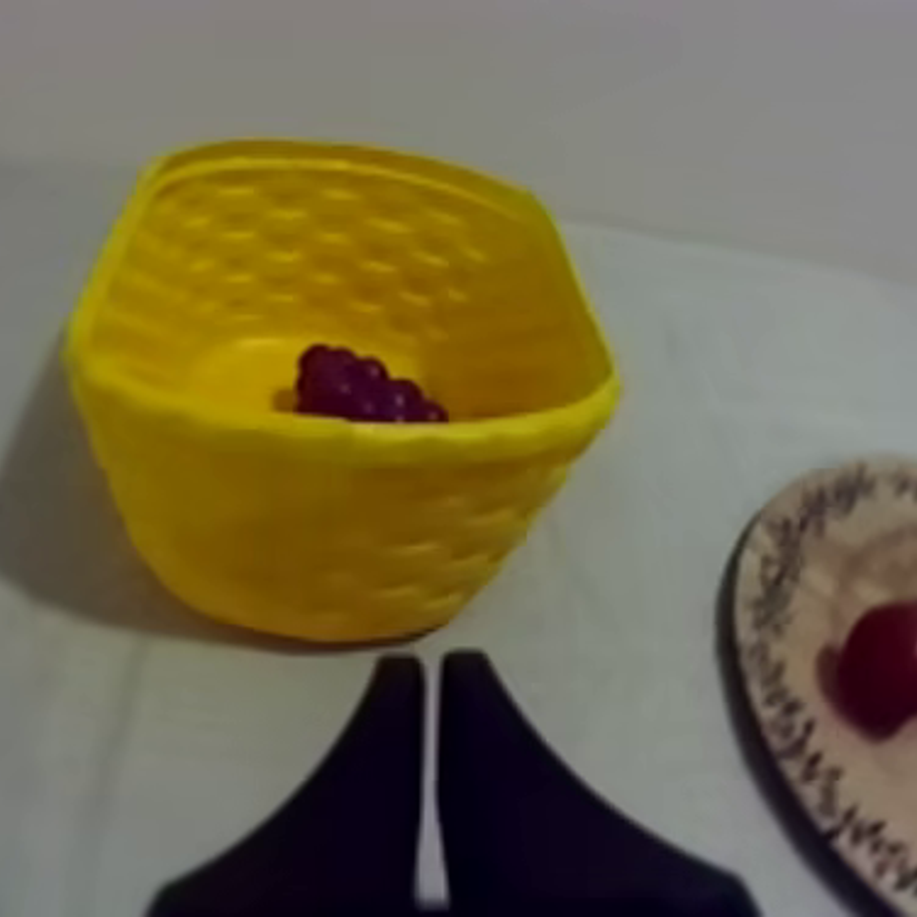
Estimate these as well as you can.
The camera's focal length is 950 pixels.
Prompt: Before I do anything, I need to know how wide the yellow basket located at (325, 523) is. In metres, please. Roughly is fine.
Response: 0.17m

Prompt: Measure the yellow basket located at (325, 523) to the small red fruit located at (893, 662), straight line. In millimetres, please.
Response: 232mm

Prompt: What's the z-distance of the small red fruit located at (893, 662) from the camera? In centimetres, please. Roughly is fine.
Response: 34cm

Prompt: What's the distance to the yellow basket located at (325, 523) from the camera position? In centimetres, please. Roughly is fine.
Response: 30cm

